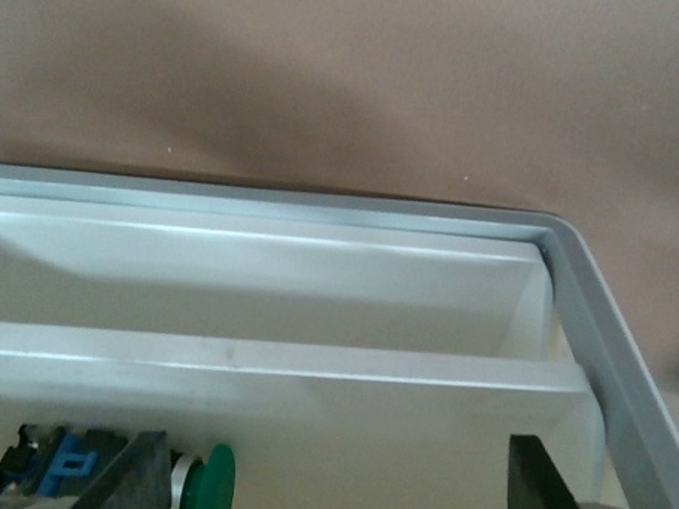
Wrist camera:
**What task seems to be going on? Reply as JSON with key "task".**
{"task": "placing an object in or picking it from a compartment tray"}

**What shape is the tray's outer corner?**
The tray's outer corner is rounded.

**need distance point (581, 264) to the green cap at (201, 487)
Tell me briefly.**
Best guess: 168 mm.

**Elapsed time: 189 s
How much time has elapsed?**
189 s

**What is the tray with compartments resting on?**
a brown surface

